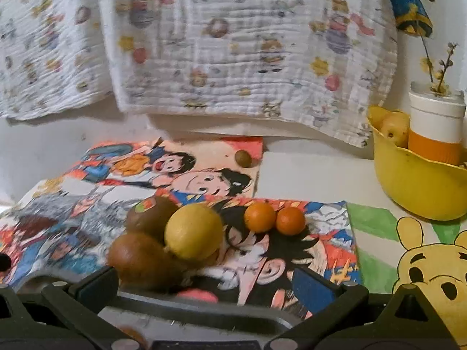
* **greater camera distance (the kiwi-like fruit seen at (142, 264), the mottled brown round fruit seen at (243, 158)):** the mottled brown round fruit
* **the kiwi-like fruit seen at (142, 264) width across:** 4.9 cm
